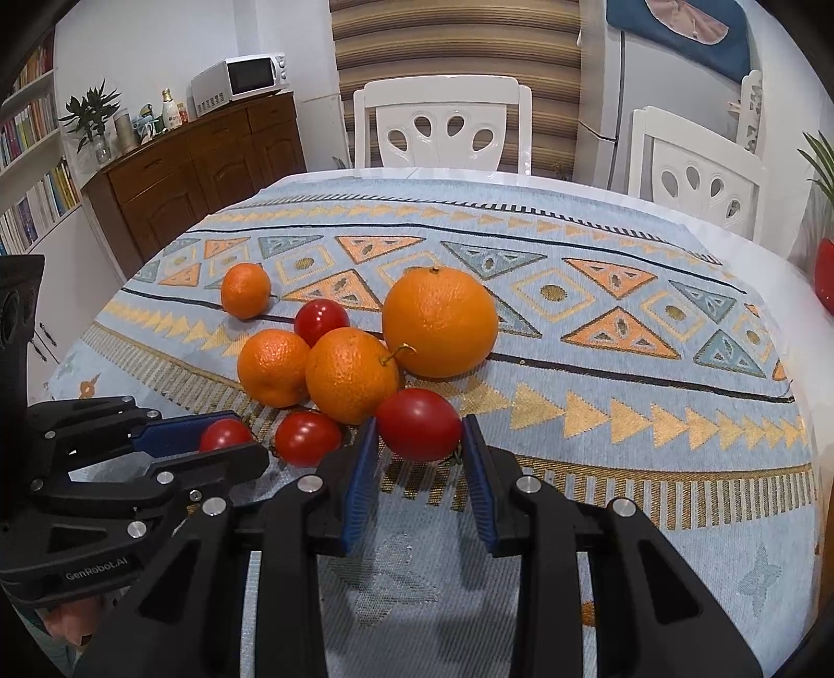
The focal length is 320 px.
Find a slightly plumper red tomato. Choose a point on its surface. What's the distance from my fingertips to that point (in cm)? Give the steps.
Where the fingertips would meet: at (420, 433), depth: about 12.9 cm
Slightly plumper red tomato: at (417, 425), depth: about 11.1 cm
Forward = object depth - fingertip depth = 11.1 - 12.9 = -1.8 cm
Right of the fingertips: about -0.1 cm
Down from the fingertips: about -0.8 cm
Distance = sqrt(forward^2 + right^2 + down^2) = sqrt((-1.8)^2 + (-0.1)^2 + (-0.8)^2) = 2.0 cm
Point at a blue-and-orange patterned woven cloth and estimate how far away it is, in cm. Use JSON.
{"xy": [626, 418], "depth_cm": 14.0}
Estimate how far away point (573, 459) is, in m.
0.130
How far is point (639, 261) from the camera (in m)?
0.225
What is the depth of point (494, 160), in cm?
55.1
